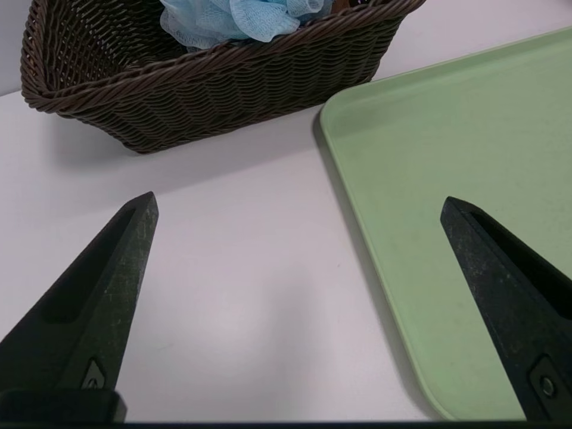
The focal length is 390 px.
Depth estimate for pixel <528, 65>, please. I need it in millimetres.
335 mm
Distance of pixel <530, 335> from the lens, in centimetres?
8.1 cm
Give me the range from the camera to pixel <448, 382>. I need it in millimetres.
216 mm
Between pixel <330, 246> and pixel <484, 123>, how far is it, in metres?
0.161 m
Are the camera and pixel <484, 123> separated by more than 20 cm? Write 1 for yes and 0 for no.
1
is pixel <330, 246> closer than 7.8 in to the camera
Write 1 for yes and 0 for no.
0
